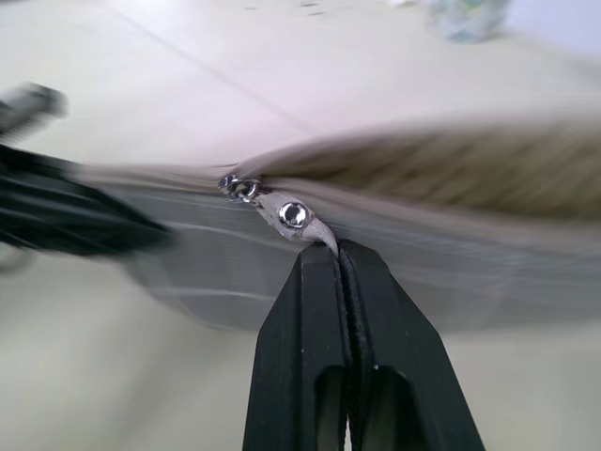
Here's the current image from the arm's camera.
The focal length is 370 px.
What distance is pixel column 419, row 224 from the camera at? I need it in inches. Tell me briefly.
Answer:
It's about 3.8 inches away.
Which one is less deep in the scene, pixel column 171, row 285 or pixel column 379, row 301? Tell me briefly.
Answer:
Pixel column 379, row 301.
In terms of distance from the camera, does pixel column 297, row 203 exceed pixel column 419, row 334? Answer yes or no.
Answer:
yes
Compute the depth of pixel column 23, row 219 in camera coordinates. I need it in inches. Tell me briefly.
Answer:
4.8 inches or so.
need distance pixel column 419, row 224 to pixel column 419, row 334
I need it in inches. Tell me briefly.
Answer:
Just about 1.5 inches.
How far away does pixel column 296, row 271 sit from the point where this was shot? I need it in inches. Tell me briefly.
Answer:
About 3.1 inches from the camera.
